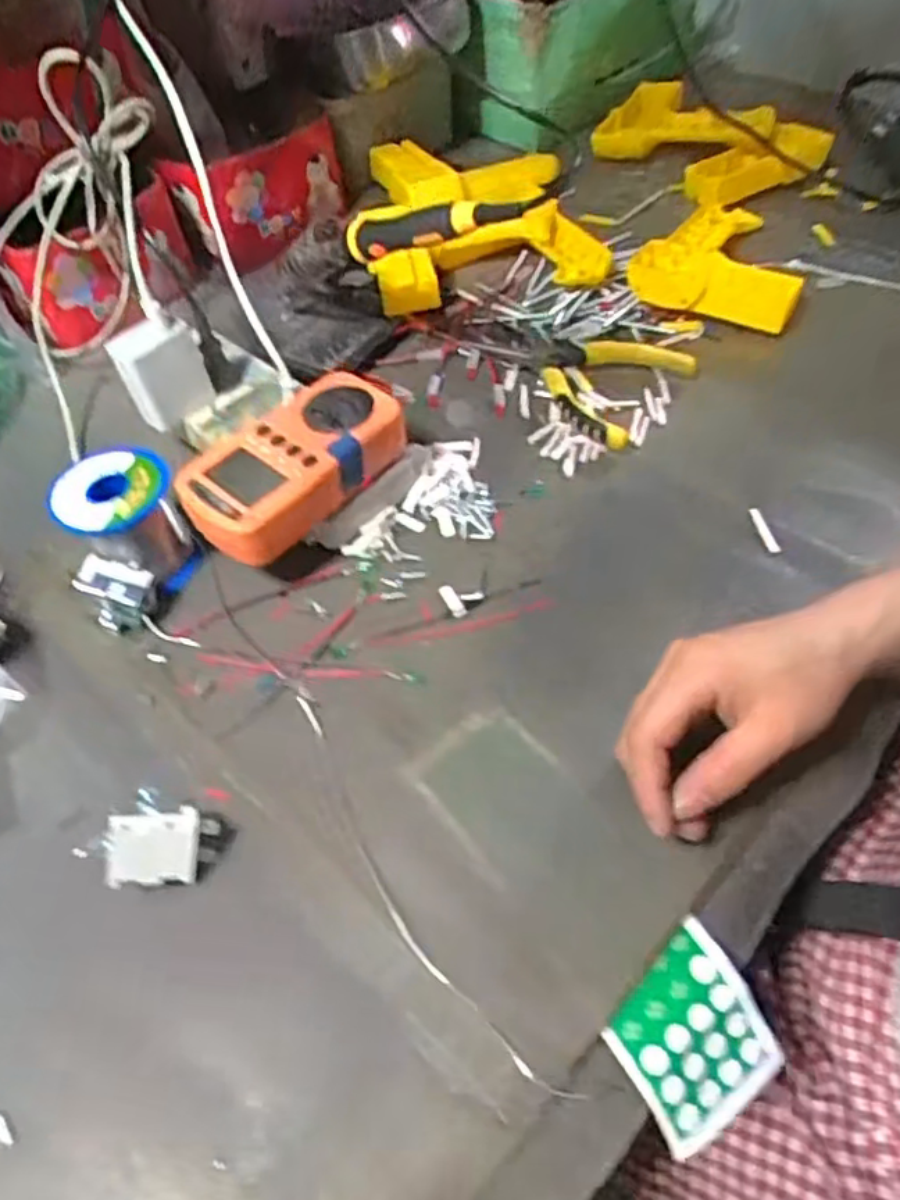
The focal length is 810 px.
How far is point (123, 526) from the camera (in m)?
0.450
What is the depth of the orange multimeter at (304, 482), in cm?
46.6
